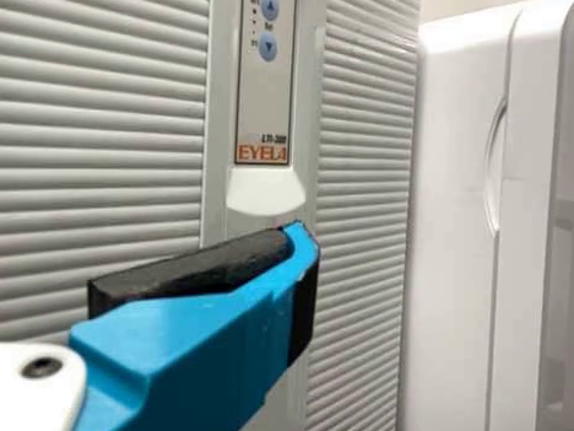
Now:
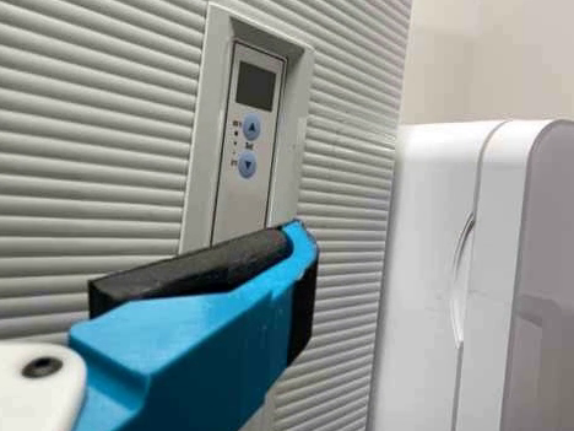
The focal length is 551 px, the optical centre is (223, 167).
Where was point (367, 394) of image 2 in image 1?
[399, 296]
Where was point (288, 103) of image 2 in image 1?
out of view
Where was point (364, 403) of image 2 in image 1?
[397, 304]
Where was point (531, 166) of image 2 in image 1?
[565, 40]
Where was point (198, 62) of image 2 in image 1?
out of view
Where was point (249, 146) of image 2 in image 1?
[269, 27]
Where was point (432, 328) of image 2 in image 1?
[465, 221]
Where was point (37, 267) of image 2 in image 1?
[57, 140]
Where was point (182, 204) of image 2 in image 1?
[203, 83]
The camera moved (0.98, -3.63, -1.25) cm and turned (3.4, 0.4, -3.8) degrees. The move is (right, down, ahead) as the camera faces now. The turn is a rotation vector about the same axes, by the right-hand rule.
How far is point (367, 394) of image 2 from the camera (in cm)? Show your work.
In image 1: (399, 296)
Lens distortion: small
Without the rotation = (399, 296) rotated by (-3.4, -0.4, 3.8) degrees = (387, 342)
Shift in y = 342 − 394 = -52 px
Pixels from centre = 342 − 167 = 175 px
Depth = (focal length × move down − pixels from centre × move ahead) / shift = (551 × (-3.63) − 175 × (-1.25)) / (-52) = (-2000.13 − (-218.75)) / (-52) = -1781.38 / (-52) = 34.3 cm
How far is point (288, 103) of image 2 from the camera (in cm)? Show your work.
In image 1: out of view, so can't triangulate
Depth ≈ 27.5 cm
